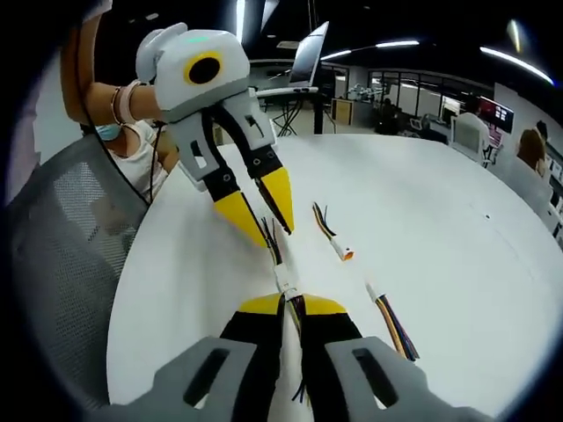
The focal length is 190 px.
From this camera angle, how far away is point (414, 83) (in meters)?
3.141

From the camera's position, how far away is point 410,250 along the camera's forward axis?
17.0 centimetres

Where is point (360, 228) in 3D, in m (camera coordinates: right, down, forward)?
(0.084, 0.018, 0.203)

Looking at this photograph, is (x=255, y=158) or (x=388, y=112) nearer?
(x=255, y=158)

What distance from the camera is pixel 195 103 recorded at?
4.49 inches

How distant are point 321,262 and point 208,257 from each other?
0.372 ft

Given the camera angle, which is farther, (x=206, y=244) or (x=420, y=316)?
(x=206, y=244)

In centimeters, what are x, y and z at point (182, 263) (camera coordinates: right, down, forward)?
(-10.9, 5.3, 16.4)

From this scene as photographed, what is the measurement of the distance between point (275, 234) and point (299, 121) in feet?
12.355

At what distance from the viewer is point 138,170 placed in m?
0.449

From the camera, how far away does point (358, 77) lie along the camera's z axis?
4120 mm

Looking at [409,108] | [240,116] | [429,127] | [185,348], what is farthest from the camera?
[409,108]

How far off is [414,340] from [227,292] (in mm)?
163

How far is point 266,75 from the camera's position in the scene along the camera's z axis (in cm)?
415.5

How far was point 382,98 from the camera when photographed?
3.823 metres

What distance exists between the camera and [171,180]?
0.326 m

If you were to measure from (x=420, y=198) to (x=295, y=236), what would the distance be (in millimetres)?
227

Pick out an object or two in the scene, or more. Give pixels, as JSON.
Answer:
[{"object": "white table", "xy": [457, 229]}]
